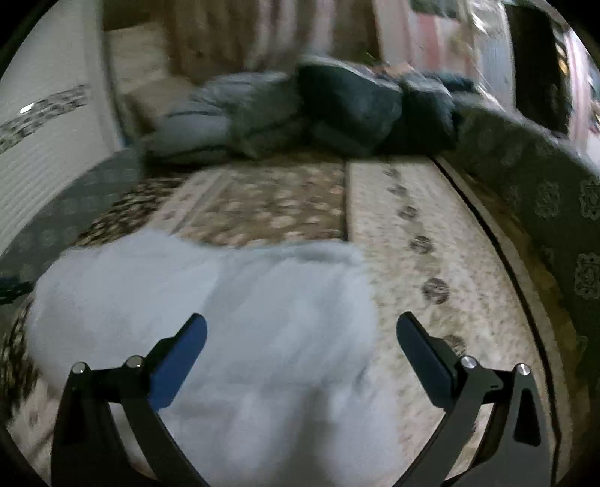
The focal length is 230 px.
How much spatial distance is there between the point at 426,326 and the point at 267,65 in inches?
72.49

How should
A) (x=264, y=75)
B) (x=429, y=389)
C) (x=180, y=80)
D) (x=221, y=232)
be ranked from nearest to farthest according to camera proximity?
(x=429, y=389), (x=221, y=232), (x=264, y=75), (x=180, y=80)

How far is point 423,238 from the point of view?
1.276 feet

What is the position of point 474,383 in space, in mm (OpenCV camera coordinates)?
(59, 48, 50)

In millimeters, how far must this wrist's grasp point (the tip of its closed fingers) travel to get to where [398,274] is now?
260

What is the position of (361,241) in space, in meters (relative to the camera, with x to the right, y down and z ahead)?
(0.109, -0.005, 0.409)

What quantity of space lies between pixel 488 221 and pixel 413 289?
259 mm

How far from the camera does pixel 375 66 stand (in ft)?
3.249

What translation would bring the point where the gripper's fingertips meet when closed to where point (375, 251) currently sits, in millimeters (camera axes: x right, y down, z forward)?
(127, -23, 256)

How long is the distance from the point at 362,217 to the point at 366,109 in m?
0.415

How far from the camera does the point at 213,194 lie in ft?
2.151

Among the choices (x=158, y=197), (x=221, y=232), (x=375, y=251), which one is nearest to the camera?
(x=375, y=251)

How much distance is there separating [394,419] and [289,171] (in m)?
0.670

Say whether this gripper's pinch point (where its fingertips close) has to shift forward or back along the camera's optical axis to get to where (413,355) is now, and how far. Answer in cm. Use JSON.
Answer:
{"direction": "back", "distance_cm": 4.3}

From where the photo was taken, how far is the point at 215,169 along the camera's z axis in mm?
853

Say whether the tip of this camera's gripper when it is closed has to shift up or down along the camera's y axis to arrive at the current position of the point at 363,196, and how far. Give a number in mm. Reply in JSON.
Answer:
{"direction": "up", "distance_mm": 150}

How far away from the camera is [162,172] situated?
99.7 centimetres

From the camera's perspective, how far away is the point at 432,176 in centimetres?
55.9

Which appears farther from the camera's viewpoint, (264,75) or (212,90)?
(264,75)

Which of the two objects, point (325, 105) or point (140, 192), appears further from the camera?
point (140, 192)

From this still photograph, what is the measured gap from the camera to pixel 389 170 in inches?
24.44

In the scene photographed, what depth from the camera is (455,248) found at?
0.352 meters

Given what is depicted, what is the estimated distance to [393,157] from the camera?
2.274 ft

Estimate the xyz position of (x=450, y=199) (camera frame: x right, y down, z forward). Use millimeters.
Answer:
(355, -105, 461)

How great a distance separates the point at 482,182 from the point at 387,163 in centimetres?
30.6

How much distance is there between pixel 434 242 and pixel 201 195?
656mm

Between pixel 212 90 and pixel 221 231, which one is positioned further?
pixel 212 90
